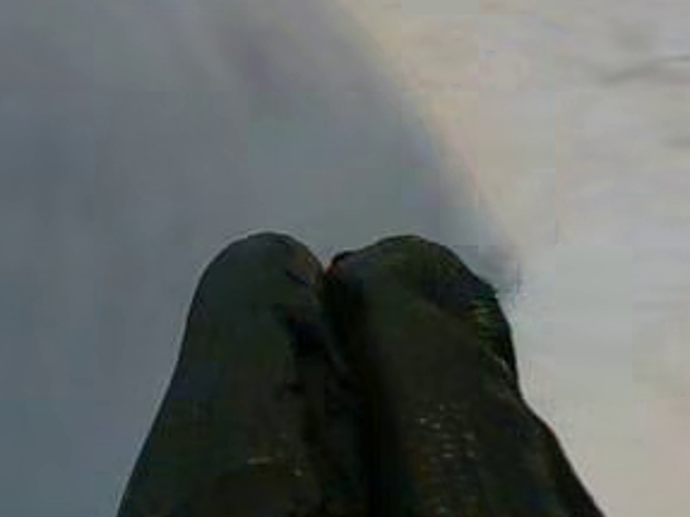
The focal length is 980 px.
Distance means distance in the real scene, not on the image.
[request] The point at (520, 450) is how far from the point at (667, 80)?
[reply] Looks like 46.6 cm.
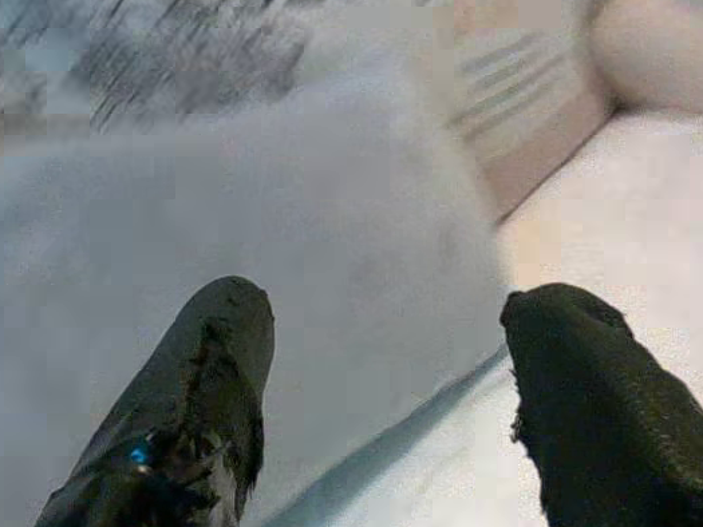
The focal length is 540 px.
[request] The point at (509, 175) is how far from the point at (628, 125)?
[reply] Looks like 38.5 cm.
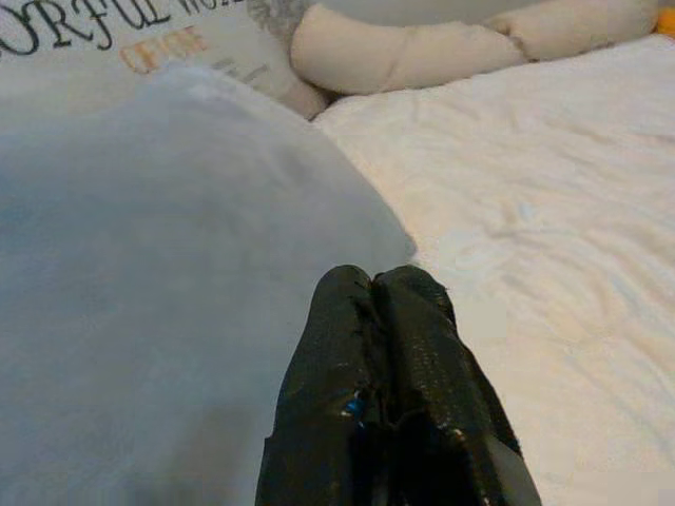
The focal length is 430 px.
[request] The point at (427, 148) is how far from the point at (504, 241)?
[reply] Looks like 29.2 cm.
